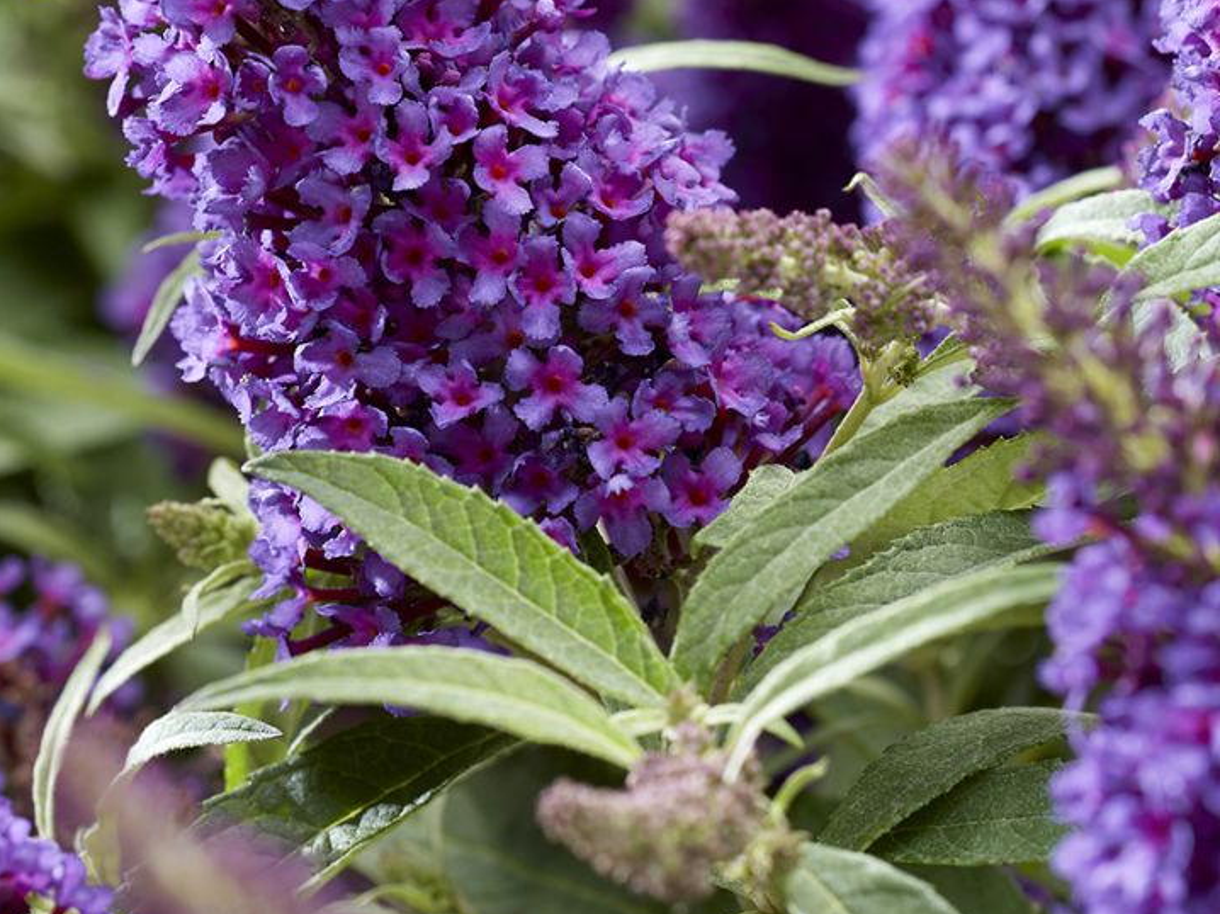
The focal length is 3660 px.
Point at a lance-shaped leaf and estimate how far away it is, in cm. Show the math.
Position in the image: (439, 692)
Opposite edges: (196, 692), (661, 717)
Size in the image = √((661 − 196)² + (717 − 692)²) = 466 px
Physical size ≈ 4.7 cm
Distance from the camera = focal length × physical size ÷ size in the image = 3660 × 4.7 ÷ 466 = 36.9 cm
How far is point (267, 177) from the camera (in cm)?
40.2
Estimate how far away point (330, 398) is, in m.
0.399
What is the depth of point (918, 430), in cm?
38.6
